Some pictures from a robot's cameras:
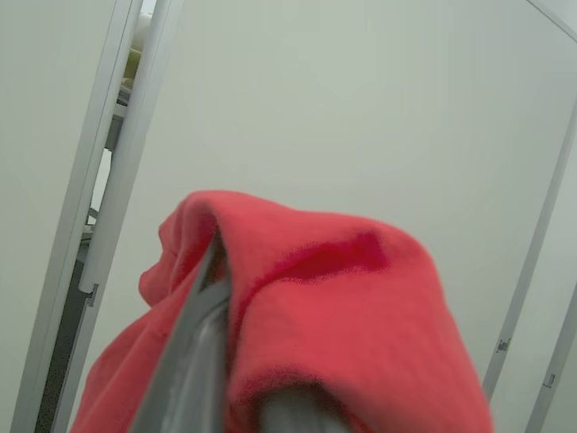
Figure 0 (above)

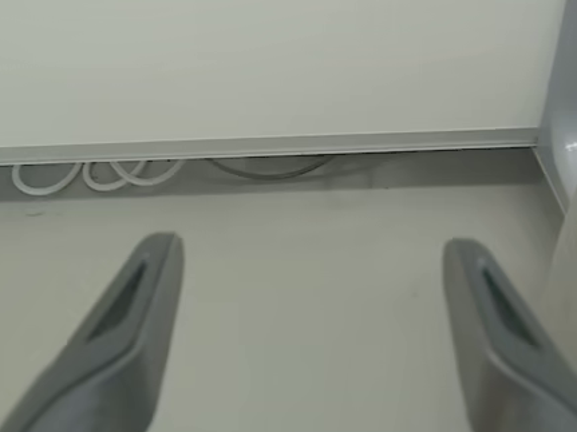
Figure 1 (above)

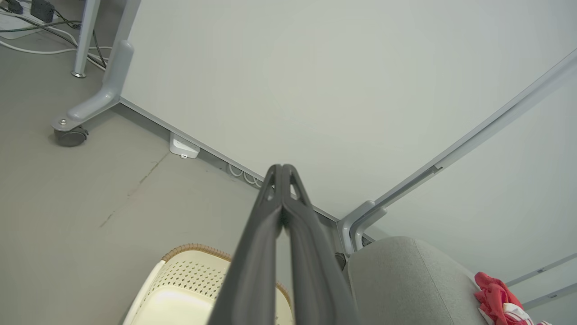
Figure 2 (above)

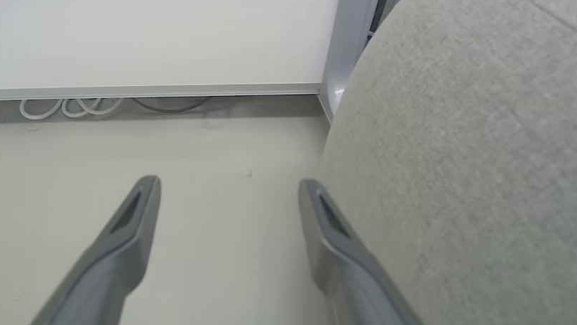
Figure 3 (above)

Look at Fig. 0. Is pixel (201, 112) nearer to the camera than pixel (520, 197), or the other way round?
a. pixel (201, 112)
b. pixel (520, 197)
a

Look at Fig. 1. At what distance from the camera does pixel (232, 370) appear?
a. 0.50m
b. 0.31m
a

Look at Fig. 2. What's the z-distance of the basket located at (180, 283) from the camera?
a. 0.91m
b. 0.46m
b

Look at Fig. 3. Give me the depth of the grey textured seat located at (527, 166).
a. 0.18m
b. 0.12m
b

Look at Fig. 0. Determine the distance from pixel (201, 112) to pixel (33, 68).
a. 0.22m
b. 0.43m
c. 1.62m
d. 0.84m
a

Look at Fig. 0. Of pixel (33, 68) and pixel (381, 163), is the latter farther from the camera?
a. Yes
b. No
a

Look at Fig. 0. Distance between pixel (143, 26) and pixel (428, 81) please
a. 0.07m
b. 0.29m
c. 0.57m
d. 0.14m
c

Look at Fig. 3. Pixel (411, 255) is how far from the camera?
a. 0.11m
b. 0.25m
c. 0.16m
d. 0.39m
c

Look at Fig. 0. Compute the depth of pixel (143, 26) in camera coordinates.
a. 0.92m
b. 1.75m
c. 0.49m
c

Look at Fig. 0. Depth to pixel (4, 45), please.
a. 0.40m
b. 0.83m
a

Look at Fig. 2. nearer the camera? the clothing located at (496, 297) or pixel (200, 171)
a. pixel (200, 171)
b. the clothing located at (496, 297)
b

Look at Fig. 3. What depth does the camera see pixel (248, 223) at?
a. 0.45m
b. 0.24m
a

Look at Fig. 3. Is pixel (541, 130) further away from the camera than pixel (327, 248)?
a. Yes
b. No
a

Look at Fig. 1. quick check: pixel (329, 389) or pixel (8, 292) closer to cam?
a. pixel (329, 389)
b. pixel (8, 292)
a

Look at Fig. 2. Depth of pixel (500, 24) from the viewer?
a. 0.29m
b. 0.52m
b

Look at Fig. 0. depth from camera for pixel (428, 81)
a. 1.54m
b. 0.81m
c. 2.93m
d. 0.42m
b

